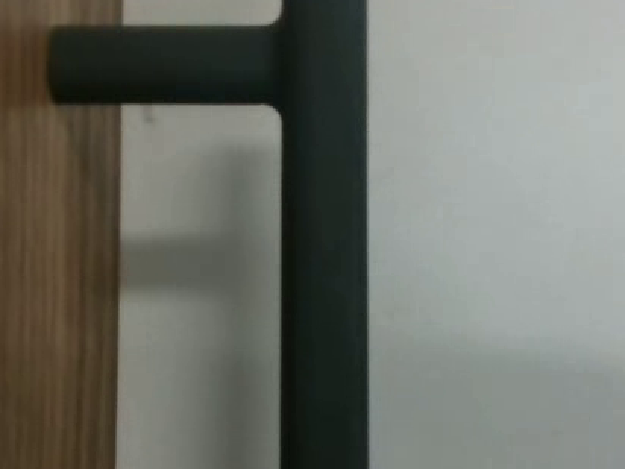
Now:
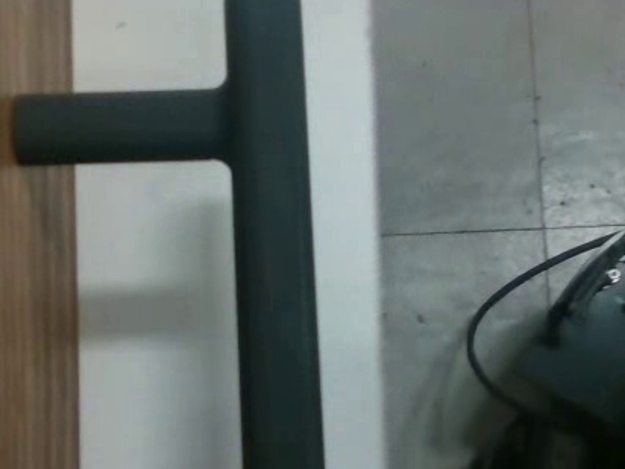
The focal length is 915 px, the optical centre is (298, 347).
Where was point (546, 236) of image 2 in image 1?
out of view
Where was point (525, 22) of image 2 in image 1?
out of view
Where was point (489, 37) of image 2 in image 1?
out of view
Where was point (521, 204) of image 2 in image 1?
out of view
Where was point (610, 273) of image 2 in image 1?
out of view
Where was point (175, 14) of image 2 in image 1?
out of view
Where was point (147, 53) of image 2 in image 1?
out of view
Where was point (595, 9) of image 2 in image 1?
out of view
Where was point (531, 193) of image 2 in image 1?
out of view
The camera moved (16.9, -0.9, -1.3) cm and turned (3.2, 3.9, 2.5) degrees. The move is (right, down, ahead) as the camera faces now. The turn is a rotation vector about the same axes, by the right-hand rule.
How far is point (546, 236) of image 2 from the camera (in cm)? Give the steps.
In image 1: out of view, so can't triangulate
Estimated depth: about 82.1 cm
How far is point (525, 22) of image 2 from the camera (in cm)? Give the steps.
In image 1: out of view, so can't triangulate
Estimated depth: about 84.9 cm
